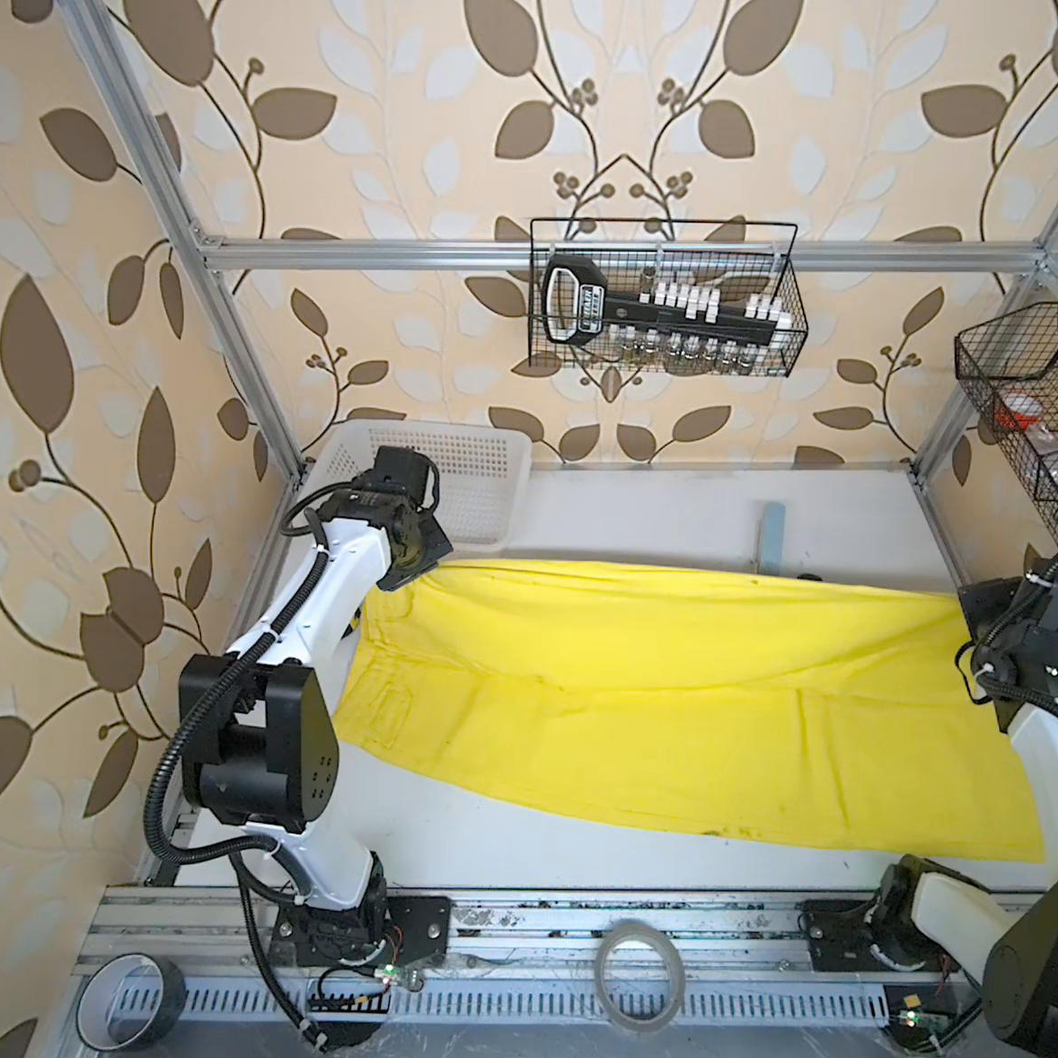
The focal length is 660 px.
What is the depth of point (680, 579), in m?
0.847
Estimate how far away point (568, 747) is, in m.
0.899
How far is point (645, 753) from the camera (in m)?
0.889
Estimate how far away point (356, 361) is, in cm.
109.2
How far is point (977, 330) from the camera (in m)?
0.858
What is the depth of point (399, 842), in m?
0.868
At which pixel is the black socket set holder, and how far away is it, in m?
(578, 302), 0.862 m
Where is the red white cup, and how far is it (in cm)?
(1019, 410), 82.3 cm
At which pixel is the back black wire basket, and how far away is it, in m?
(714, 295), 0.829 m
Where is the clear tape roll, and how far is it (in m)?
(633, 928), 0.780 m
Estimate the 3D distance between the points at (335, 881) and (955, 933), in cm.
55.0
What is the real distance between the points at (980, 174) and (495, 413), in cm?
78.4
